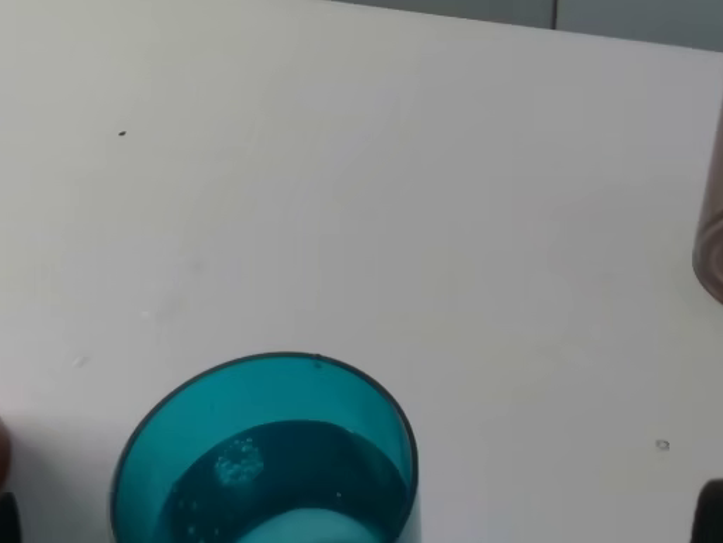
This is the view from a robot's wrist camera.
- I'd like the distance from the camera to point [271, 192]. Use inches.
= 15.7
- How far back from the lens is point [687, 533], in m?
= 0.270
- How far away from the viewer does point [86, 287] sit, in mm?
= 366
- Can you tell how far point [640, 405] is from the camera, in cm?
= 30.3
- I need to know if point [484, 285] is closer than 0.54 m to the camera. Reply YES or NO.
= YES
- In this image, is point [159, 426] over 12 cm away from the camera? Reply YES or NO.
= YES
